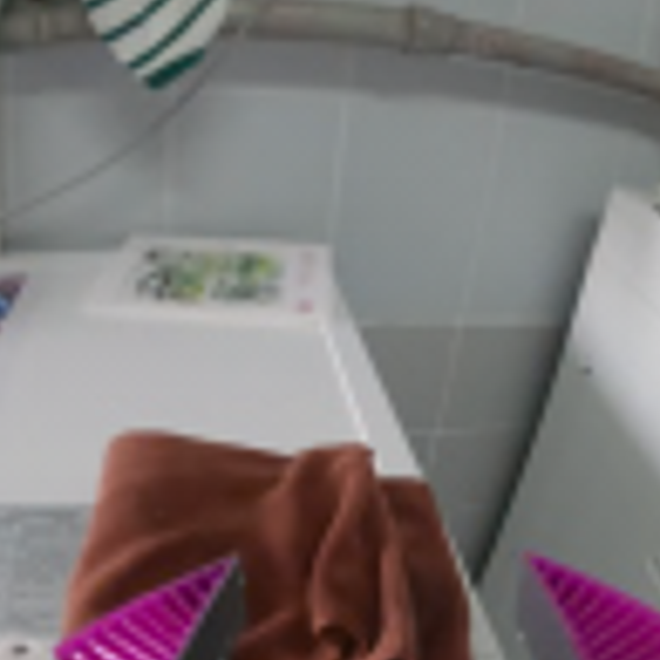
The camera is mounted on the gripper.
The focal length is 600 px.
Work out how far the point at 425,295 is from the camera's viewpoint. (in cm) It's about 78.9cm away.
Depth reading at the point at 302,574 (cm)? It's roughly 27.4cm from the lens.
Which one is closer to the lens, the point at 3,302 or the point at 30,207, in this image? It's the point at 3,302.
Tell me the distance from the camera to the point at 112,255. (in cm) Roughly 64.5cm from the viewpoint.
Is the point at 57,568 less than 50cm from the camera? Yes.
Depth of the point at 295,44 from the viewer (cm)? I'd estimate 61.0cm.
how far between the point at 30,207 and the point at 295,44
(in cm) Somewhere around 36.2cm.
